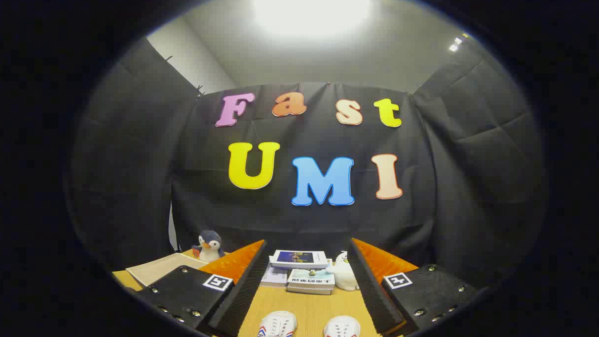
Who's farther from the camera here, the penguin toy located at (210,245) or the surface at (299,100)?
the surface at (299,100)
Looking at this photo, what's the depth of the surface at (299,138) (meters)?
about 1.024 meters
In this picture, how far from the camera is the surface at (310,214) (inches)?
about 35.3 inches
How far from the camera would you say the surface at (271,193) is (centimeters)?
about 94.0 centimeters
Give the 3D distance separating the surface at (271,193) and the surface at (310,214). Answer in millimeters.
about 268 millimeters
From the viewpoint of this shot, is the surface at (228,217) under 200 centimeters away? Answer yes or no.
yes
